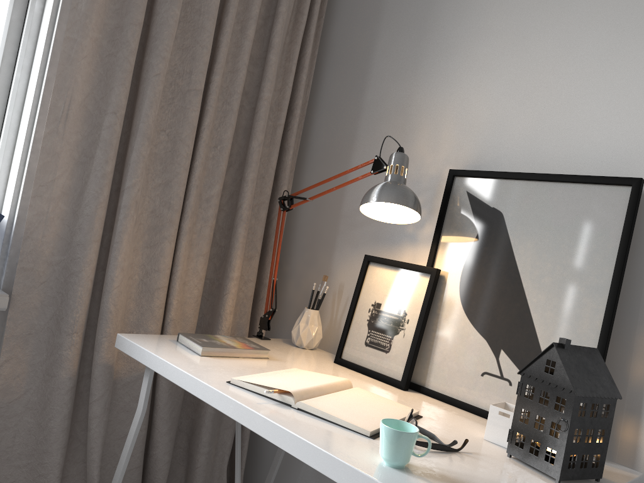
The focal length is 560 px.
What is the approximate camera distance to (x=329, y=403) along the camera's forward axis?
114 cm

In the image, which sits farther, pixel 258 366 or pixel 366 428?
pixel 258 366

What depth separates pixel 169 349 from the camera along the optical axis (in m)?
1.40

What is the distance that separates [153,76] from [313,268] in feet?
2.67

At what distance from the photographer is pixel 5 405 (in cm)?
150

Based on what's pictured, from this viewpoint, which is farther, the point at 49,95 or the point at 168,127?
the point at 168,127

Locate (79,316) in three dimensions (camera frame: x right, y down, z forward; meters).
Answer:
(-0.66, 0.21, 1.53)

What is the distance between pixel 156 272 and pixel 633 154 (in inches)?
51.6

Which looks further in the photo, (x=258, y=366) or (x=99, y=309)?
(x=99, y=309)

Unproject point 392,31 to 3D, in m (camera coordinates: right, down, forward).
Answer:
(0.24, -0.70, 1.87)

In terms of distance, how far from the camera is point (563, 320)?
1275 millimetres

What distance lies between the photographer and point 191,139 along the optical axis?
170 centimetres

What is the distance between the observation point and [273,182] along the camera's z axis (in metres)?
2.01

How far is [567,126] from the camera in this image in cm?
141

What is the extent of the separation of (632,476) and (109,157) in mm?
1457

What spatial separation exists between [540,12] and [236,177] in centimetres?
105

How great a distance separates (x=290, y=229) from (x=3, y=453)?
1117mm

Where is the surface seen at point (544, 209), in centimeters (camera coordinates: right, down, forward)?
(54, -7, 136)

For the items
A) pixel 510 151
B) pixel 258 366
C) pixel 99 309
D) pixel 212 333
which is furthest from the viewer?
pixel 212 333

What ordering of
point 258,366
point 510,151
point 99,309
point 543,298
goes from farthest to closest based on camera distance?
point 99,309 > point 510,151 > point 258,366 > point 543,298

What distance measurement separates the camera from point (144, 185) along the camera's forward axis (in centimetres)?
165

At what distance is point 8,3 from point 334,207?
1.13m

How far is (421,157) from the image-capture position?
171 centimetres
